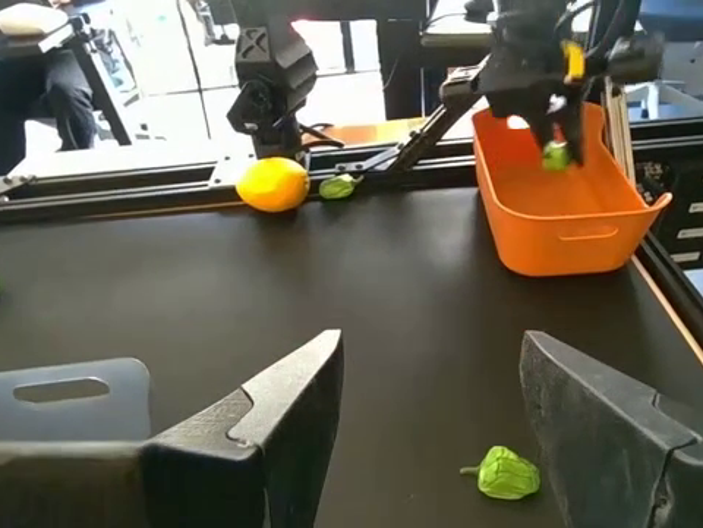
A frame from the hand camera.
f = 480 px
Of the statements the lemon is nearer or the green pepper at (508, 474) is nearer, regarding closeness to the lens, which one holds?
The green pepper is nearer
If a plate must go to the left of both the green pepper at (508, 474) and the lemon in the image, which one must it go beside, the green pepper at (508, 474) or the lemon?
The lemon
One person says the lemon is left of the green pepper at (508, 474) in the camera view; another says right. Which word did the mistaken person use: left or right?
Right
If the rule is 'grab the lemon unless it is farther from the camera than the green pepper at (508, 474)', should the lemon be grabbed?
No
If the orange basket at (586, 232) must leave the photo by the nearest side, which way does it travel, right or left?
Right
